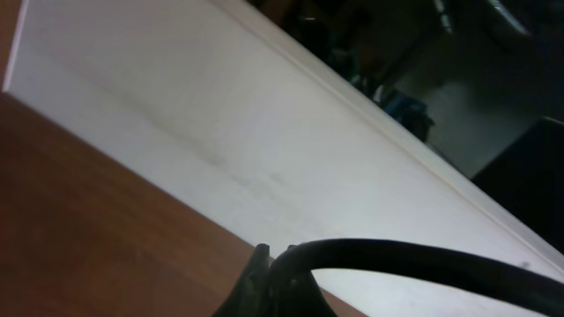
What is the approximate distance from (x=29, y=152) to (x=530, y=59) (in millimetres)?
2600

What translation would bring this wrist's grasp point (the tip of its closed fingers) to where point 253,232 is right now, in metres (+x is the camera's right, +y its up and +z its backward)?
(-0.064, -0.126, -0.530)

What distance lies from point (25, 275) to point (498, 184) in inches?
69.61

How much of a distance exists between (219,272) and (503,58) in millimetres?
2296

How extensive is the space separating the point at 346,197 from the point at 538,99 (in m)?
2.183

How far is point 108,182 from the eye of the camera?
0.528 meters

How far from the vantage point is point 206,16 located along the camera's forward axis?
1.503ft

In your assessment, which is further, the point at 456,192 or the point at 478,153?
the point at 478,153

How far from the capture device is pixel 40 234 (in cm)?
39.3

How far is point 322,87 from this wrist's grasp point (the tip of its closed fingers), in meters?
0.429

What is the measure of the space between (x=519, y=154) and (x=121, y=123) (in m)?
1.739

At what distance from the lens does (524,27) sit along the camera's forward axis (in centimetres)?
182.7

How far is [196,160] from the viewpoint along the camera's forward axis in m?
0.565

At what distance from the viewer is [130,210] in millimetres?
514

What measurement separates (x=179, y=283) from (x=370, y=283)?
0.429 m

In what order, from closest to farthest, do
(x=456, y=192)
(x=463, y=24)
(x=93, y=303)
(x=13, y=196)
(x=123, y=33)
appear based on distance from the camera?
(x=93, y=303) < (x=13, y=196) < (x=123, y=33) < (x=456, y=192) < (x=463, y=24)

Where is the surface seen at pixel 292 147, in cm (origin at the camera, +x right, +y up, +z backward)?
(1.7, 2.2, -53.7)

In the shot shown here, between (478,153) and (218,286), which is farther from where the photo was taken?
(478,153)

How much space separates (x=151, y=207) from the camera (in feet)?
1.791

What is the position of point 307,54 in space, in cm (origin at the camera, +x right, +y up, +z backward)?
(4.3, 17.9, -48.6)

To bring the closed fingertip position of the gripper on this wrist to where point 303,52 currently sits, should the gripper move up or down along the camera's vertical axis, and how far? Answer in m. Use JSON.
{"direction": "up", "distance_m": 0.214}

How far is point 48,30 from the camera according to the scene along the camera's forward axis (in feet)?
1.597

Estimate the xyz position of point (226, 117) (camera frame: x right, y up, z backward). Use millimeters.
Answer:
(-102, 76, -524)

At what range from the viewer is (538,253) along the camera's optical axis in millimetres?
586

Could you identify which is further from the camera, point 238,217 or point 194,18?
point 238,217

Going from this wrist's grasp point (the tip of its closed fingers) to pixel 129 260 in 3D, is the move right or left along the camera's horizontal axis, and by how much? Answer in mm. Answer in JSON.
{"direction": "left", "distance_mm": 239}

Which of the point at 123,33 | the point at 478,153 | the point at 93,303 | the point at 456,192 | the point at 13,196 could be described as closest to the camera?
the point at 93,303
